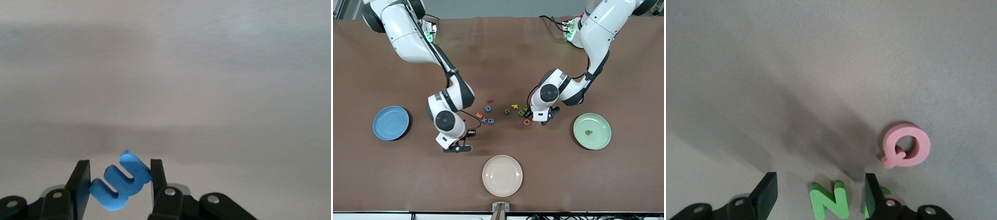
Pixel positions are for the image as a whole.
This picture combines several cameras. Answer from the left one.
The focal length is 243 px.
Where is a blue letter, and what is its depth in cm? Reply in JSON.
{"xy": [122, 182], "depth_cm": 14.7}
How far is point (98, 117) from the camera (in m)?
0.212
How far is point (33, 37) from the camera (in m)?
0.198
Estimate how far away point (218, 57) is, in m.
0.202
